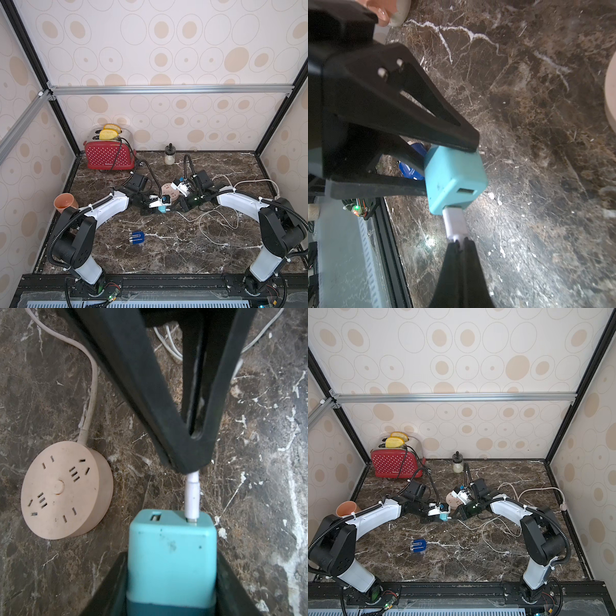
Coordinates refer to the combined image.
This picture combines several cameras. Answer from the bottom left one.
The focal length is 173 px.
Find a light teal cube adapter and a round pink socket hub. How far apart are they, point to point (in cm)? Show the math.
Light teal cube adapter: at (172, 539), depth ≈ 7.5 cm
Round pink socket hub: at (64, 492), depth ≈ 18.6 cm
Difference across the image ≈ 11.4 cm
Depth difference = 18.6 - 7.5 = 11.1 cm
Total distance = √(difference across the image² + depth difference²) = √(11.4² + 11.1²) = 15.9 cm
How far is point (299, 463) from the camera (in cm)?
16.9
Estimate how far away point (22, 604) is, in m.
0.199
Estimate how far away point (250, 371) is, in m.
0.201
